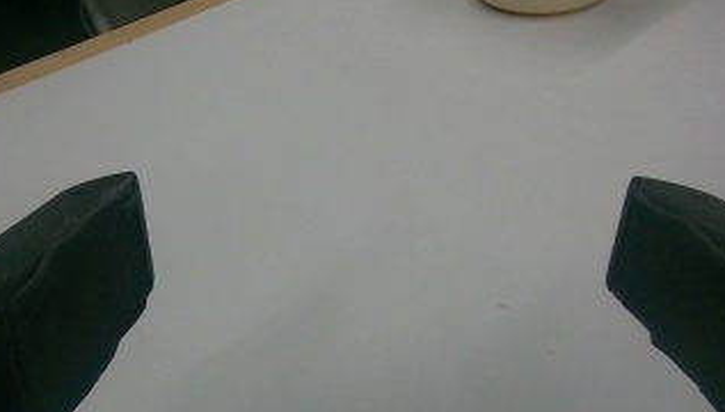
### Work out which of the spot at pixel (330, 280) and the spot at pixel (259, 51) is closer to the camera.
the spot at pixel (330, 280)

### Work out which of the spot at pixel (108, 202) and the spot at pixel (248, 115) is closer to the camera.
the spot at pixel (108, 202)

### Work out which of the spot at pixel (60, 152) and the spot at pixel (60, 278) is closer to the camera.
the spot at pixel (60, 278)

